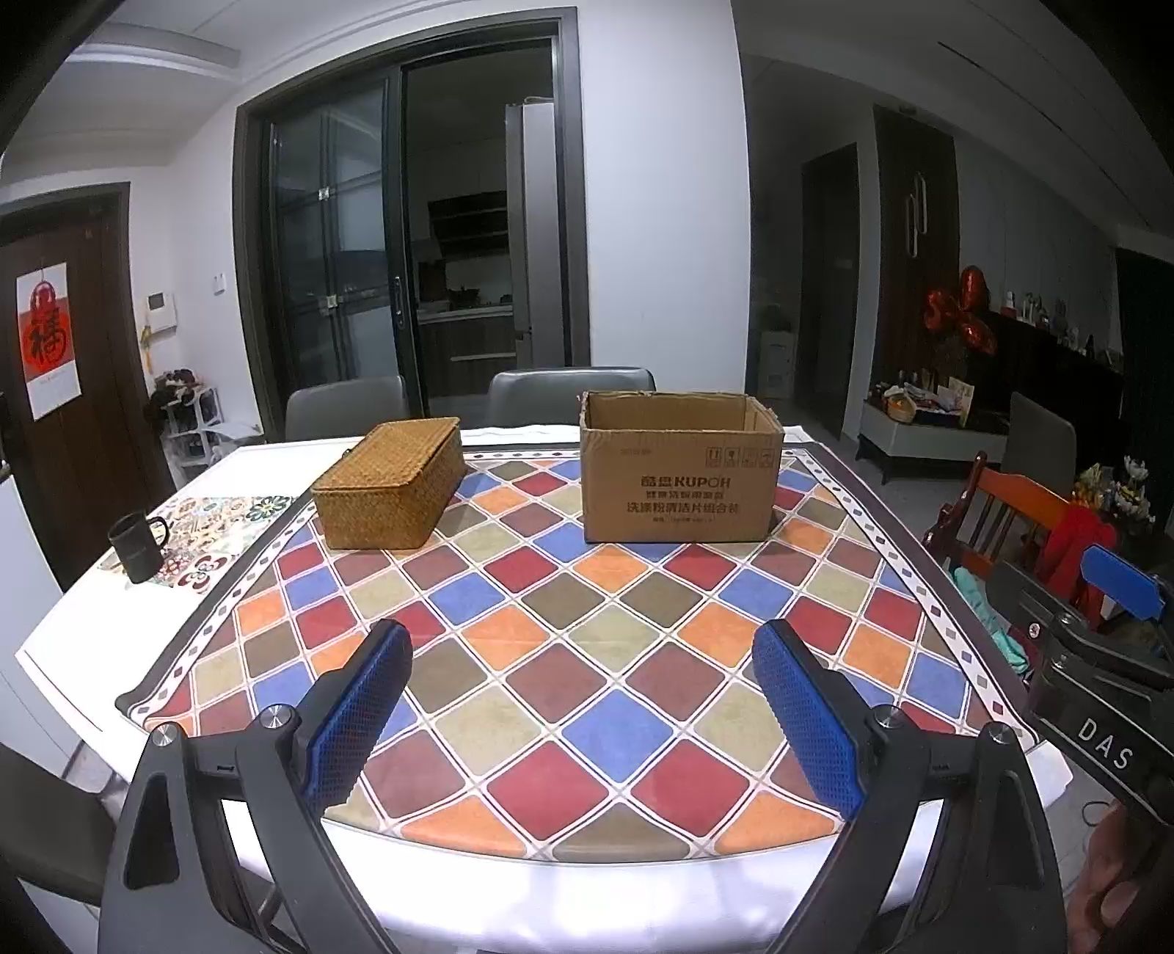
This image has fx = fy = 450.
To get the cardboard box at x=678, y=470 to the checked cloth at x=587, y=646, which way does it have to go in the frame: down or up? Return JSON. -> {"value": "down"}
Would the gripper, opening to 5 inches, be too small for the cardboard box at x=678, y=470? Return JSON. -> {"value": true}
